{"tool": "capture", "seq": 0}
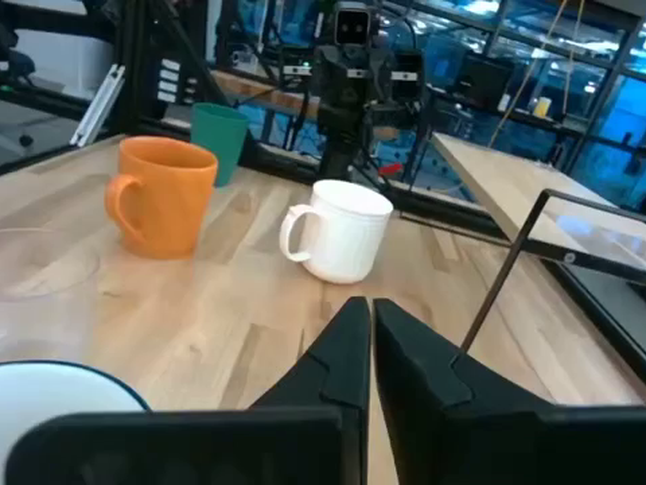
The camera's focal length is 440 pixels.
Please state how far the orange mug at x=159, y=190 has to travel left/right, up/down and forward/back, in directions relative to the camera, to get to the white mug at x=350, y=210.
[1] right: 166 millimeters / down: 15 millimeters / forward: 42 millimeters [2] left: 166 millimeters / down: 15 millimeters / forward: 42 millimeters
[1] right: 166 millimeters / down: 15 millimeters / forward: 42 millimeters
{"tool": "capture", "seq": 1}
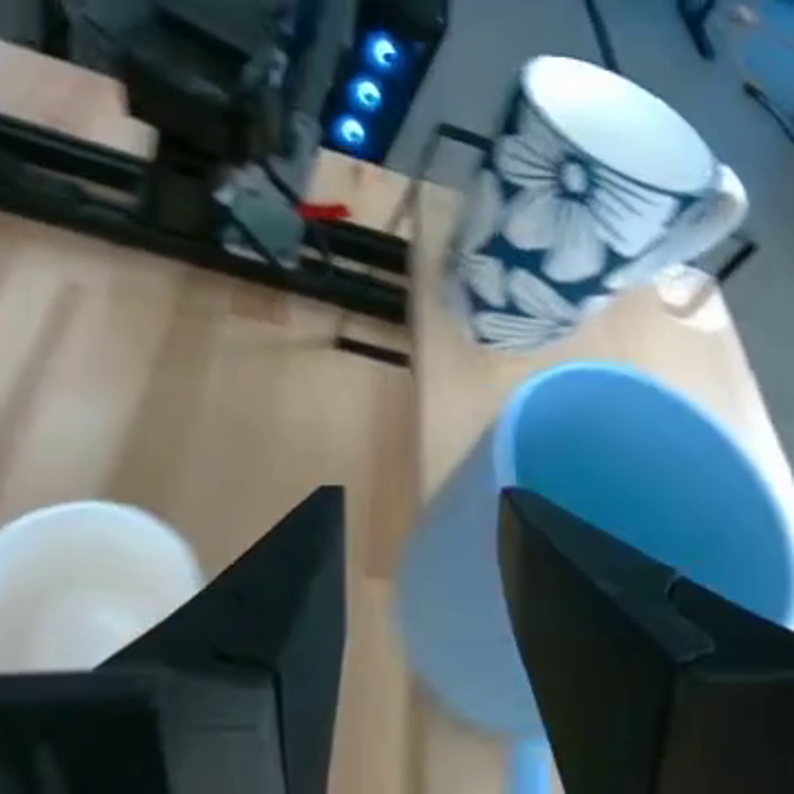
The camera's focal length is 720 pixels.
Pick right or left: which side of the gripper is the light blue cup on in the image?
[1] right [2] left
[1] right
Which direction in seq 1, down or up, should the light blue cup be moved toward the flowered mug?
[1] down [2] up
[2] up
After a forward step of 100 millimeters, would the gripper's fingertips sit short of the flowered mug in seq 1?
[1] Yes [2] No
[1] Yes
